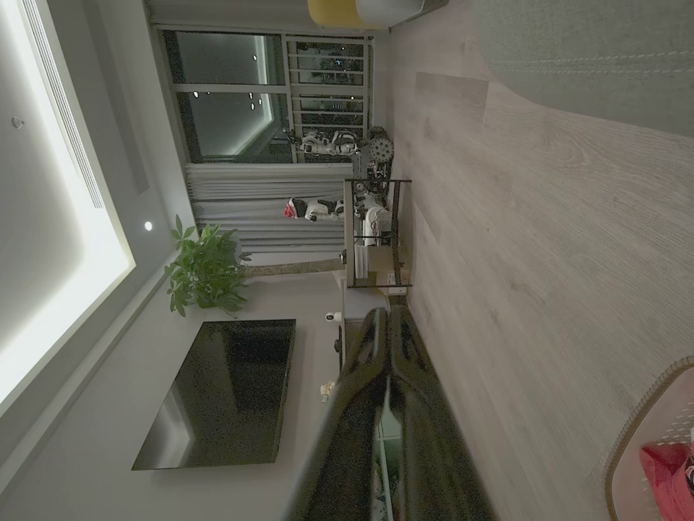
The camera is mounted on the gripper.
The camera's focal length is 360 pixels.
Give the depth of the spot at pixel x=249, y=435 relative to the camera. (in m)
Its depth is about 2.2 m.
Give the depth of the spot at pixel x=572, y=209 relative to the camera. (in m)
Its depth is about 0.7 m.
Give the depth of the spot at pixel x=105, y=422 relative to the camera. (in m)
Its depth is about 2.6 m.
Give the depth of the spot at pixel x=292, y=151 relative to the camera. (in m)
Its depth is about 4.1 m.
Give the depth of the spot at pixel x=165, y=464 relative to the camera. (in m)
Its depth is about 2.2 m.
